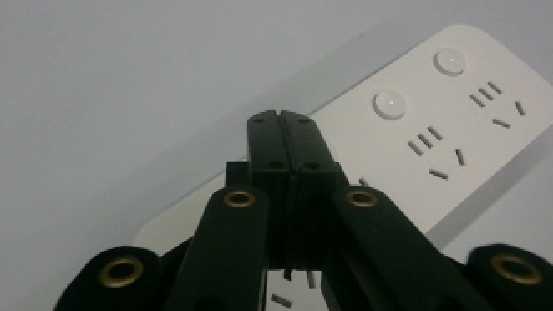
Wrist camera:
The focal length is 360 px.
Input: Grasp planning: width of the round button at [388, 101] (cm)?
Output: Something like 1.5 centimetres.
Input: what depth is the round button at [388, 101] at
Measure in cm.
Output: The round button at [388, 101] sits about 16.5 centimetres away.
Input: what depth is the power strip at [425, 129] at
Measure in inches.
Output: About 6.3 inches from the camera.
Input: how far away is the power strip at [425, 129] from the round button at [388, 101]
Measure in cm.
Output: Roughly 2.0 centimetres.
